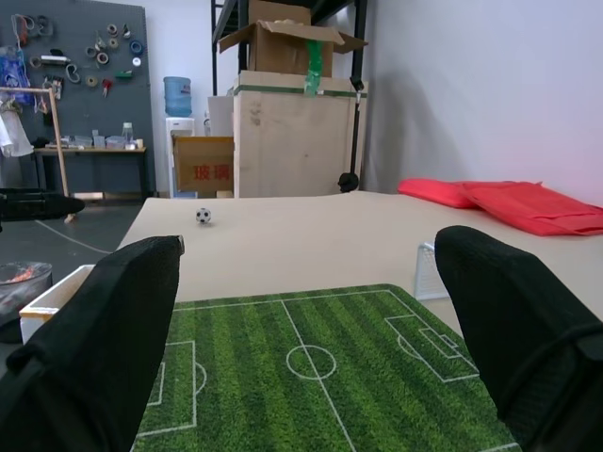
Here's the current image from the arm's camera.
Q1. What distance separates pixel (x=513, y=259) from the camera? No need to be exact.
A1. Measured from the camera, pixel (x=513, y=259) is 7 centimeters away.

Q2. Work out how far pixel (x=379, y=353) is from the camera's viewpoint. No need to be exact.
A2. The z-distance from the camera to pixel (x=379, y=353) is 25 centimeters.

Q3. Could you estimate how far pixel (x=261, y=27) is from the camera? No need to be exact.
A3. By my estimate, pixel (x=261, y=27) is 110 centimeters from the camera.

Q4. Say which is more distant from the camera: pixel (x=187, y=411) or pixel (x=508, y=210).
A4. Of pixel (x=187, y=411) and pixel (x=508, y=210), the one farther from the camera is pixel (x=508, y=210).

